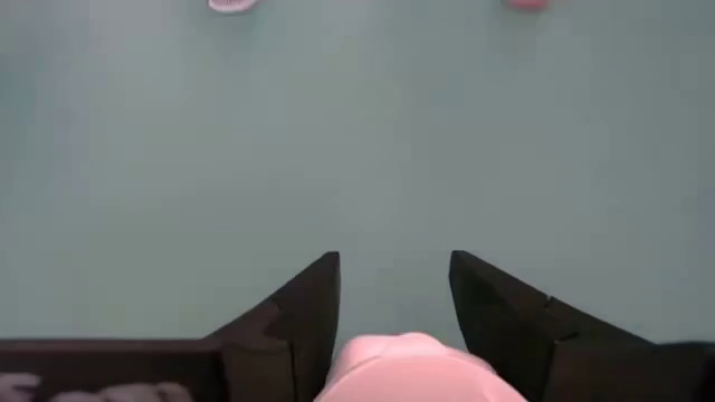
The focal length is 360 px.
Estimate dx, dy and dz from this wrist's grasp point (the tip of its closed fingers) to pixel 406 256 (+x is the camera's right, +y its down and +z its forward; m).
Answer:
(0.008, 0.003, 0.038)

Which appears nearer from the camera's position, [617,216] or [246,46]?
[617,216]

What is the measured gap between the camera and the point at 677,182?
0.164 meters

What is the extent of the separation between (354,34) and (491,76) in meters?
0.085

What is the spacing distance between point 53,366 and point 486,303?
0.243ft

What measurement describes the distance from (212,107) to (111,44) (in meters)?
0.087

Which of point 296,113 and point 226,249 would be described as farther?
point 296,113

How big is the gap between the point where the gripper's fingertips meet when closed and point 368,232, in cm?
4.4

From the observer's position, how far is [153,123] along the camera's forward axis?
0.183 meters

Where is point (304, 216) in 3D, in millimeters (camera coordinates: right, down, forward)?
(-24, 6, 157)

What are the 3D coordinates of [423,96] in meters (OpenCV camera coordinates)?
(0.035, -0.057, 0.193)

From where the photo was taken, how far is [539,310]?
6.7cm

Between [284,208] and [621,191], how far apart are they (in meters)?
0.152

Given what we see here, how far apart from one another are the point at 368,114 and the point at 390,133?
0.017 metres

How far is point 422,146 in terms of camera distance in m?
0.176

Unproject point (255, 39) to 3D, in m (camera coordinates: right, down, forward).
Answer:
(-0.063, -0.098, 0.217)

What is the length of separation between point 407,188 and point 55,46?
0.732 feet

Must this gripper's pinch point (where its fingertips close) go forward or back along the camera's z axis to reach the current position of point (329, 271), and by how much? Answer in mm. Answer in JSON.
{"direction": "back", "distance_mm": 20}

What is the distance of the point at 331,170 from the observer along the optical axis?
0.170m

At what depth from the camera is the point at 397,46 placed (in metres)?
0.214

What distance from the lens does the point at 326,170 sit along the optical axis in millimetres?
170

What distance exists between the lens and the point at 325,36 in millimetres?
218

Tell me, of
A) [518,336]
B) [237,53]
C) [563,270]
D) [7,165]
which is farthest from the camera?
[237,53]

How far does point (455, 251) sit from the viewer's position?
10.7 cm

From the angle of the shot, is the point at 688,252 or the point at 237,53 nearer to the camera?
the point at 688,252

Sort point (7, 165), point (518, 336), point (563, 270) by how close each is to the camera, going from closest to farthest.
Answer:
1. point (518, 336)
2. point (563, 270)
3. point (7, 165)

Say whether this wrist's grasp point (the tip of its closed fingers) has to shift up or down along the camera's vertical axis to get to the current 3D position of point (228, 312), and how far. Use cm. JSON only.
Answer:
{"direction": "down", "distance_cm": 2.3}
